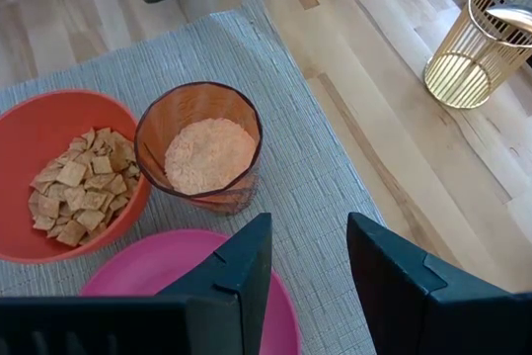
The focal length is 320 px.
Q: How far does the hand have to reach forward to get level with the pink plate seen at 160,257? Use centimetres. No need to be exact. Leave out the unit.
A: 15
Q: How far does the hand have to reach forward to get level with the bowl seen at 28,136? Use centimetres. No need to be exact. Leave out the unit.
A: 19
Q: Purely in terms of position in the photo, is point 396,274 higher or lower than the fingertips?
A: lower
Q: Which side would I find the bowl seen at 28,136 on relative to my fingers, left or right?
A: left
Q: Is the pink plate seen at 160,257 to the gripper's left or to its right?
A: left
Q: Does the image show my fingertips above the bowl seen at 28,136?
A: no
